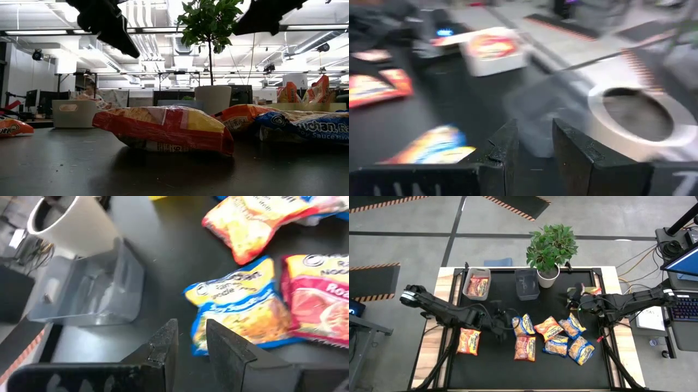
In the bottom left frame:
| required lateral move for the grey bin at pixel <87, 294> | left |
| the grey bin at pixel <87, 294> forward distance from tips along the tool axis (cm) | 27.8 |
